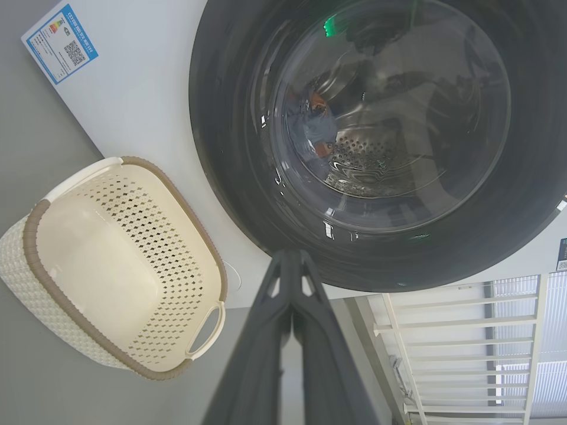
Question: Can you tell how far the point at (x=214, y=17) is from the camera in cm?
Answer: 30.5 centimetres

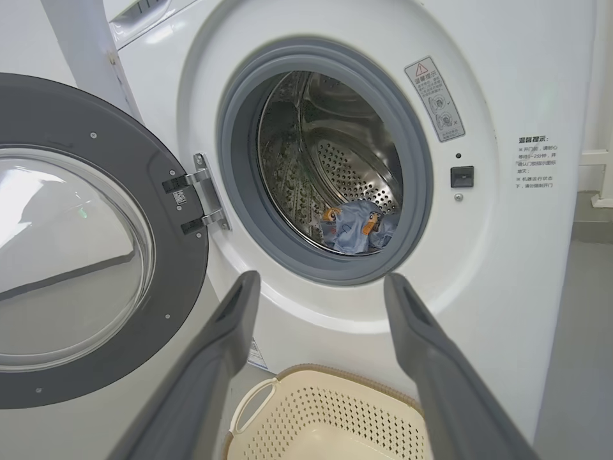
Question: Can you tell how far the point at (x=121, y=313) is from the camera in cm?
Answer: 47.3 centimetres

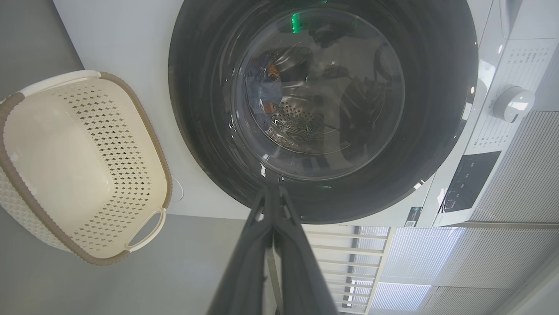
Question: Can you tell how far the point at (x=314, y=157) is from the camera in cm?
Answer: 46.5 centimetres

